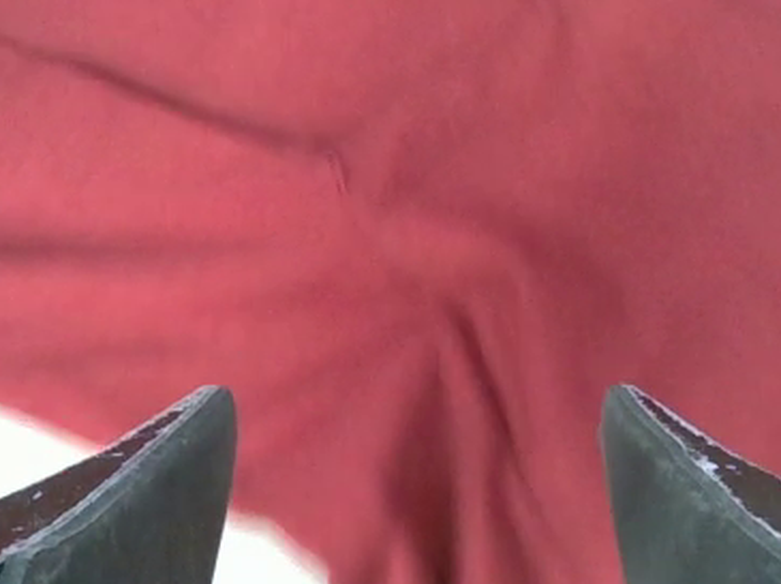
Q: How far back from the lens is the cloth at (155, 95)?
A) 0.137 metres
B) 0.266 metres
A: B
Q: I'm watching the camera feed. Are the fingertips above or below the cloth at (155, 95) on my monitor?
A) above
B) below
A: B
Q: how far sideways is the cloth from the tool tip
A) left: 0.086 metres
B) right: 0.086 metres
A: A
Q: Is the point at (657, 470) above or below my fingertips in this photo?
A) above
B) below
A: B
